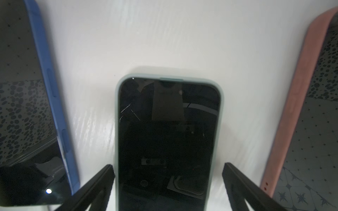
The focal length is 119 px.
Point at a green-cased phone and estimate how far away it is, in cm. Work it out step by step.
Position in the image: (168, 127)
Edges: (115, 142), (216, 143)
Size in the image = sqrt((216 - 115)^2 + (143 - 142)^2) = 101 px
Real size ≈ 7.4 cm
Distance from the camera = focal length * real size / size in the image = 119 * 7.4 / 101 = 8.7 cm
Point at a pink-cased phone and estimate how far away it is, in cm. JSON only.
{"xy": [295, 119], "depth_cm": 8.5}
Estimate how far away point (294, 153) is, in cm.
9.0
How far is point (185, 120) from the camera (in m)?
0.085
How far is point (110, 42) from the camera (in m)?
0.084
